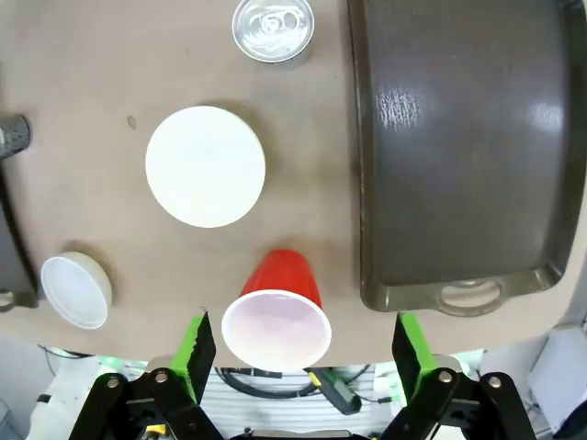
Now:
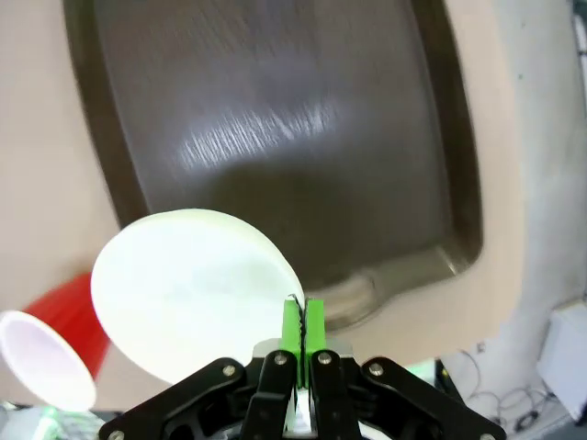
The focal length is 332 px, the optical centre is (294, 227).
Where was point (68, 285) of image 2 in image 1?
[282, 263]
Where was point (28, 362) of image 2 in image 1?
[243, 333]
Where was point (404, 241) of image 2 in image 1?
[520, 262]
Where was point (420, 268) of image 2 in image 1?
[524, 282]
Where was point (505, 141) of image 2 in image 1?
out of view
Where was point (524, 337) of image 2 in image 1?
[523, 346]
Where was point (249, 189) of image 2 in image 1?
[449, 213]
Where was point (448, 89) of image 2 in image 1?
[573, 176]
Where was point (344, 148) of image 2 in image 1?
[510, 198]
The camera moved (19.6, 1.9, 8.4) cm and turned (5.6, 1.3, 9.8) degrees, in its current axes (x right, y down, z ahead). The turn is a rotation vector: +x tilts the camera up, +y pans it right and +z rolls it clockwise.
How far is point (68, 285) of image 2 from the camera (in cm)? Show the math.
Match in image 1: (282, 263)
Lens distortion: too large to triangulate
Depth by eye ≈ 25.0 cm
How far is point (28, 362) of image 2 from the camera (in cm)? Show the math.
Match in image 1: (243, 333)
Lens distortion: too large to triangulate
Depth by eye ≈ 20.3 cm
